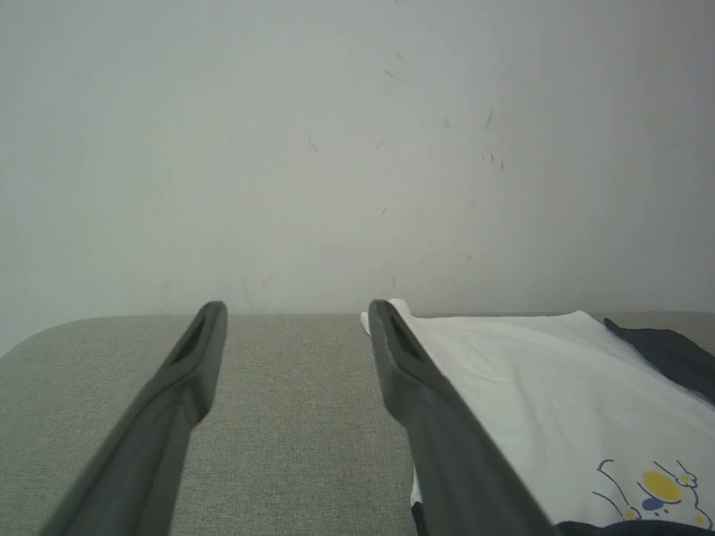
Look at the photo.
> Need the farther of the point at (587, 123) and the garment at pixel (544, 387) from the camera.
the point at (587, 123)
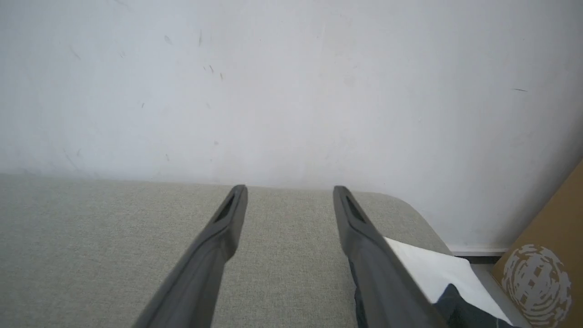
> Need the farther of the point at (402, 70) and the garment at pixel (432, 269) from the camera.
the point at (402, 70)
